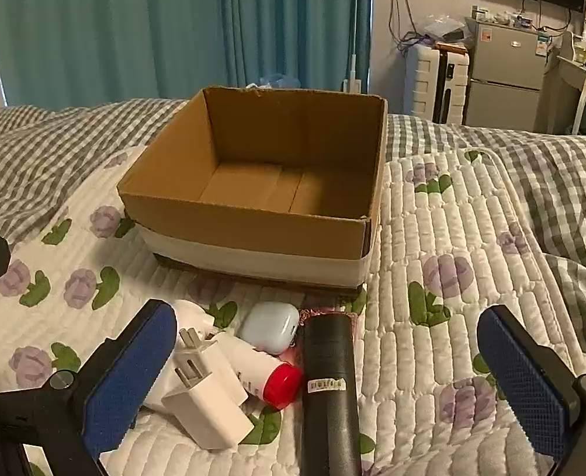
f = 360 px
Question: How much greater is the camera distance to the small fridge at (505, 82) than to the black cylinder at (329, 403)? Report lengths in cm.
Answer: 117.4 cm

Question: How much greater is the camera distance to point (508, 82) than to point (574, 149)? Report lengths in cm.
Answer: 111.3 cm

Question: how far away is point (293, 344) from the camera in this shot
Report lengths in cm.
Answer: 29.7 cm

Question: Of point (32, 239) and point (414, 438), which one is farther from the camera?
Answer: point (32, 239)

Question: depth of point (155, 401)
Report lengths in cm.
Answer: 24.7 cm

